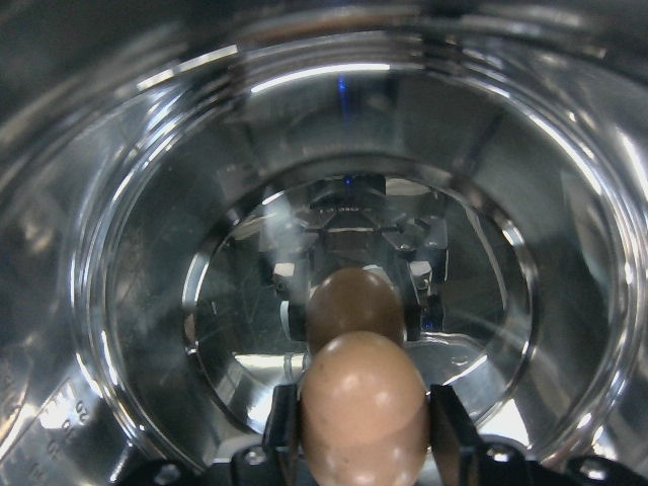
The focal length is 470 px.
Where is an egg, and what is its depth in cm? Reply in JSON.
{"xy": [362, 400], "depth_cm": 18.8}
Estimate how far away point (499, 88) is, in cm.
15.0
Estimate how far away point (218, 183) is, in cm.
17.0
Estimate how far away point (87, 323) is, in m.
0.16
